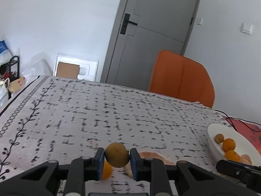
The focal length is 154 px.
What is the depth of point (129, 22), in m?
1.38
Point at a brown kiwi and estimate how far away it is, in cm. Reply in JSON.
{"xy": [117, 154], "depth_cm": 13.2}
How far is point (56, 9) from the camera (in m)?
1.21
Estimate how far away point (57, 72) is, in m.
1.51
